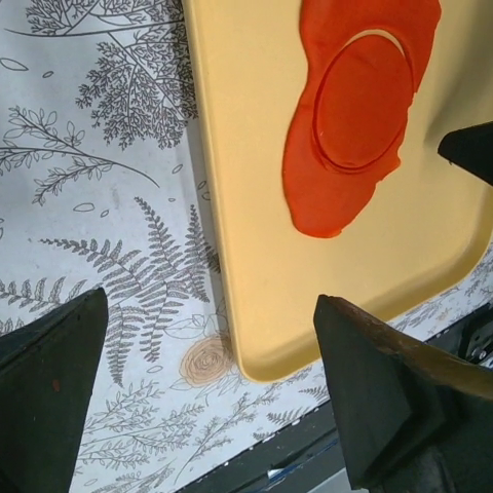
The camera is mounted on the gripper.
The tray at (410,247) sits 0.210 m from the gripper's fingertips.
